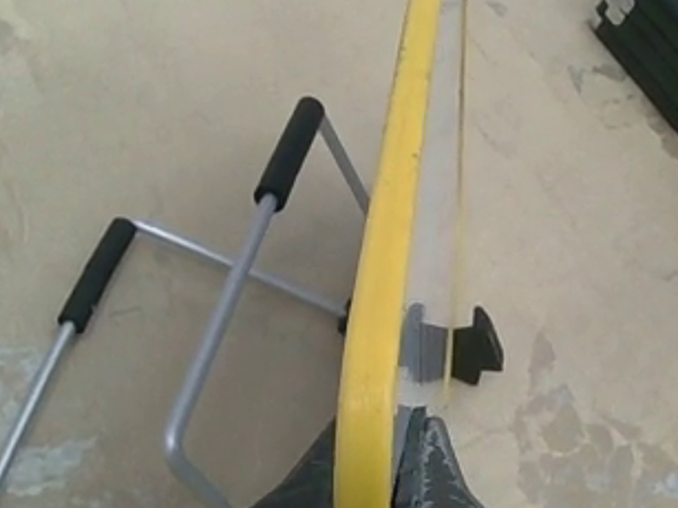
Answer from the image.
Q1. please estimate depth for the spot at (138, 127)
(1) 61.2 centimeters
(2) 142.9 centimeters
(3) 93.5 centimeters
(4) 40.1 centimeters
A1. (4)

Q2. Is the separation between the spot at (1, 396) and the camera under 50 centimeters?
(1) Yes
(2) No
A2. (1)

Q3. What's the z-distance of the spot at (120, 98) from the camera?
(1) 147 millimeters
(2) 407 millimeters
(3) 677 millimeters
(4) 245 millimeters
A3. (2)

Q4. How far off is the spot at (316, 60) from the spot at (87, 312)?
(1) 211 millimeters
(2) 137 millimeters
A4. (1)

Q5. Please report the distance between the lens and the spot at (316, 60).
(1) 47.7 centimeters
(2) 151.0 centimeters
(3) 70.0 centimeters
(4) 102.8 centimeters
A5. (1)

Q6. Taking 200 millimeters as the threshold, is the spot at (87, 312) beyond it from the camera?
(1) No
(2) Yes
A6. (2)

